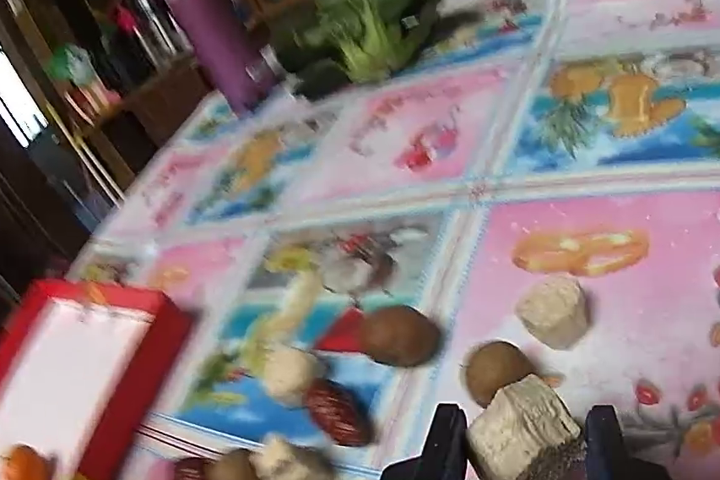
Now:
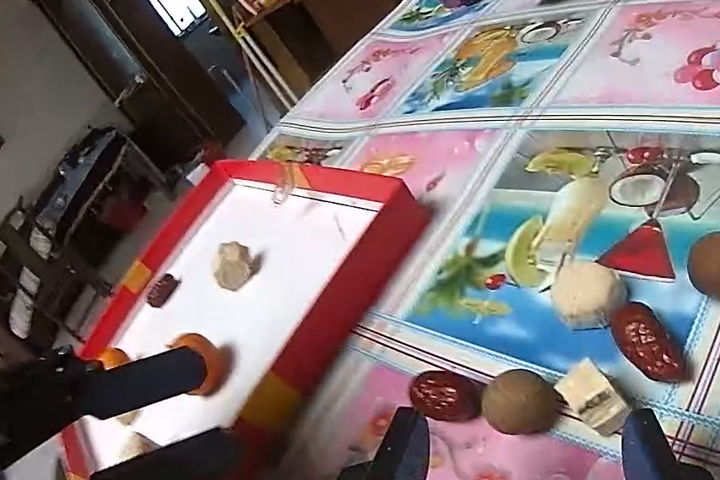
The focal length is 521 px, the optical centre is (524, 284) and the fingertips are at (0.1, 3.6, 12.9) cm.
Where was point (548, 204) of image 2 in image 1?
[279, 299]
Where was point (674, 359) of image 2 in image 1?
[354, 425]
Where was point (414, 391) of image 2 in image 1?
[174, 478]
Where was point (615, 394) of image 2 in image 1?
[297, 463]
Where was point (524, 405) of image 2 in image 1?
[236, 479]
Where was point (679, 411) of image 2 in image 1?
[366, 470]
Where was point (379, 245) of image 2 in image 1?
[152, 353]
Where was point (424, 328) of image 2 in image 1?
[186, 422]
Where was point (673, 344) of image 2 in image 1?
[356, 411]
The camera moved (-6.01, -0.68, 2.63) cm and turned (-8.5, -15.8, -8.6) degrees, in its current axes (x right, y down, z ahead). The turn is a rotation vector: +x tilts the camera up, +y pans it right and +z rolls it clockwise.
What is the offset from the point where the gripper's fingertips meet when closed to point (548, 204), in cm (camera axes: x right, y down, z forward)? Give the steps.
Same point in image 1: (279, 299)
Lens distortion: too large to triangulate
Depth by eye ≈ 23.0 cm
Right of the camera = (x − centre x) × depth ÷ focal length = (548 − 524) × 23.0 ÷ 521 = 1.1 cm
Down from the camera = (y − centre y) × depth ÷ focal length = (204 − 284) × 23.0 ÷ 521 = -3.5 cm
From the fingertips = (right, down, depth) − fingertips = (1.1, -3.5, 23.0) − (0.1, 3.6, 12.9) = (1.0, -7.1, 10.1) cm
Would closing now pinch that exact spot? no
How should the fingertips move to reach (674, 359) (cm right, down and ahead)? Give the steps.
Same point in image 1: (354, 425)
Lens distortion: too large to triangulate
Depth by eye ≈ 15.1 cm
Right of the camera ≈ 4.5 cm
Down from the camera ≈ 2.2 cm
From the fingertips = (right, down, depth) − fingertips = (4.5, 2.2, 15.1) − (0.1, 3.6, 12.9) = (4.4, -1.4, 2.2) cm
Would closing now pinch that exact spot? no
